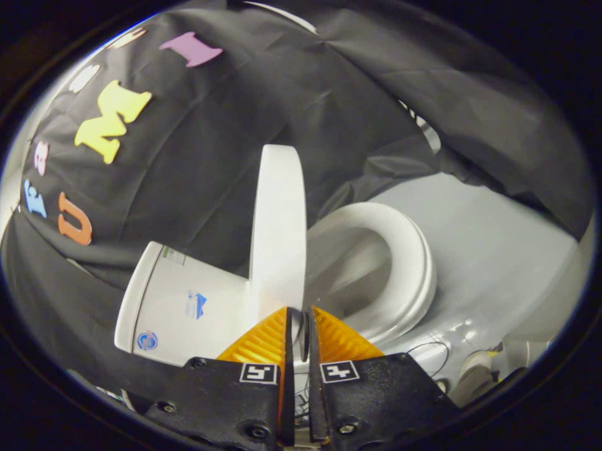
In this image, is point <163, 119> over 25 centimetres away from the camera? Yes.
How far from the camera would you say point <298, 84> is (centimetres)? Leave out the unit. 62.1
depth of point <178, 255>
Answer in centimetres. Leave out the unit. 49.3
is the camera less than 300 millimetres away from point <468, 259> No.
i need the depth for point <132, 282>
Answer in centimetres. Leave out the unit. 32.0
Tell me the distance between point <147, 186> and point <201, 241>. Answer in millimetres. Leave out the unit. 468
